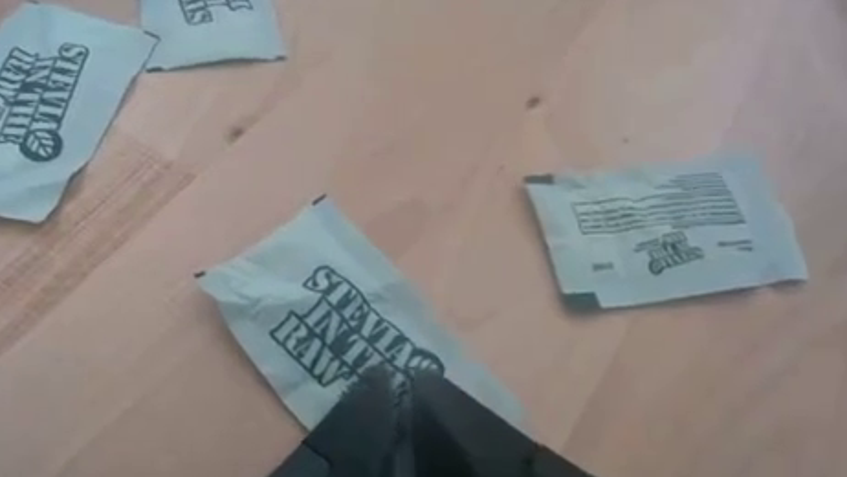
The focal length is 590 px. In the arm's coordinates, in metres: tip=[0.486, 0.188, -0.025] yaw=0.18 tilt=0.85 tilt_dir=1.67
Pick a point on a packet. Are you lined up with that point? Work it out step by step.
Packet: pixel (323, 325)
Where the gripper would land if it went straight down: (399, 415)
Offset right in the picture ≈ -0.015 m
Offset up in the picture ≈ 0.005 m
Picture right, in the arm's axes = (cos(yaw), sin(yaw)) = (cos(0.18), sin(0.18)) = (0.984, 0.179)
Picture up, in the arm's axes = (-sin(yaw), cos(yaw)) = (-0.179, 0.984)
Move = offset right × picture right + offset up × picture up = -0.015 × (0.984, 0.179) + 0.005 × (-0.179, 0.984) = (-0.016, 0.002) m
Goal = tip + move = (0.486, 0.188) + (-0.016, 0.002) = (0.470, 0.190) m
Length of the move = √((-0.016)² + 0.002²) = 0.016 m
Lined up (within 0.02 m)? 0.016 < 0.02, so yes
